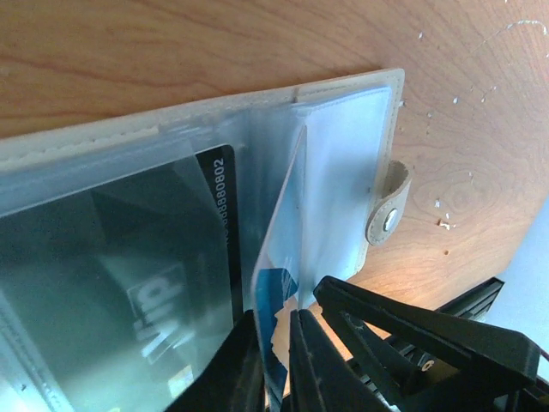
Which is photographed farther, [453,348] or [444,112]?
[444,112]

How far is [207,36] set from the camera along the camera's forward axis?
79 mm

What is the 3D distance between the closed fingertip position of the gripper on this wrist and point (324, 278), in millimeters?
57

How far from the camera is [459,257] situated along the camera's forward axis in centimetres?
34.4

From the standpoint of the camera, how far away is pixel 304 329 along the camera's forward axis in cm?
7.8

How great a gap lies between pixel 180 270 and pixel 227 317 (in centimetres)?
3.2

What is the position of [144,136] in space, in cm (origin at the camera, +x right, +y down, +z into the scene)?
(-3.0, -1.6, 7.8)

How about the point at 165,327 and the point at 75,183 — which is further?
the point at 165,327

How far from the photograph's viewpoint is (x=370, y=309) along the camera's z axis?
0.135 meters

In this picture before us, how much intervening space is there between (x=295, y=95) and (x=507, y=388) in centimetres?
12.0

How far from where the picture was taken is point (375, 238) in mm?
132

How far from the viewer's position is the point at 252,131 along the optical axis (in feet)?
0.313

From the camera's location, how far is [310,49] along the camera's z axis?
102 mm

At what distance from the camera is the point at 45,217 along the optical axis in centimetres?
6.8

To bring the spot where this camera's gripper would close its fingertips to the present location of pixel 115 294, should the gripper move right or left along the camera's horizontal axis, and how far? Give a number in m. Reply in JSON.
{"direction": "left", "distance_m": 0.041}

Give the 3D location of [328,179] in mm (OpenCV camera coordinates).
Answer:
(22, -10, 129)

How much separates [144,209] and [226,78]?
4.0cm

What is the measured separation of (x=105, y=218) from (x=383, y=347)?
13.1 cm

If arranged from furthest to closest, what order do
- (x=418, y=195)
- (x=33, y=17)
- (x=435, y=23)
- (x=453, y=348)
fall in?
(x=418, y=195) > (x=435, y=23) > (x=453, y=348) > (x=33, y=17)

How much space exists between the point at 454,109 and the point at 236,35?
0.499ft

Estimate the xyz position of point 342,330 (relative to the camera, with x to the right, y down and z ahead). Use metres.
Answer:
(0.032, 0.056, 0.151)

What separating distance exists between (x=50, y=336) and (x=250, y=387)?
0.048m

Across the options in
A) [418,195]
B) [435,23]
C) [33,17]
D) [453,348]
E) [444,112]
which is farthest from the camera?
[418,195]

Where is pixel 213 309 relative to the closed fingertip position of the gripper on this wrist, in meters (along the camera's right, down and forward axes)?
(-0.021, 0.000, 0.019)

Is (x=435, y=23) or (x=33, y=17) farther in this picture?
(x=435, y=23)

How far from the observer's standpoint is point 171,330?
0.104 metres

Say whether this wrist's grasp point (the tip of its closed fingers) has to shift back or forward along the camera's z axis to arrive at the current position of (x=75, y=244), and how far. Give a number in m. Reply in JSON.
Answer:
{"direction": "back", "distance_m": 0.021}
